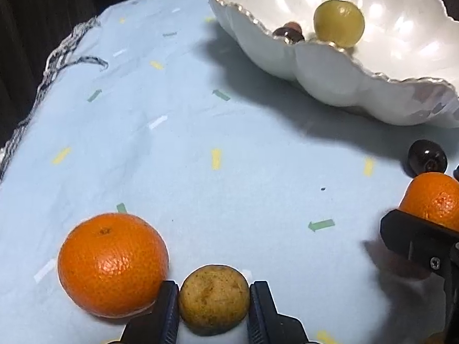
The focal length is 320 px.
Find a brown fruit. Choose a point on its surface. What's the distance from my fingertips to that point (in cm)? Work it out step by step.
Where the fingertips would meet: pixel (212, 292), depth: about 13.1 cm
Brown fruit: pixel (214, 298), depth: about 10.3 cm
Ahead = object depth - fingertip depth = 10.3 - 13.1 = -2.8 cm
Right of the fingertips: about 0.1 cm
Down from the fingertips: about -0.5 cm
Straight-line distance = sqrt(ahead^2 + right^2 + down^2) = sqrt((-2.8)^2 + 0.1^2 + (-0.5)^2) = 2.8 cm
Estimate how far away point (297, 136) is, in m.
0.19
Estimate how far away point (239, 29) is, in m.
0.18
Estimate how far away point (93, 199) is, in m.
0.16
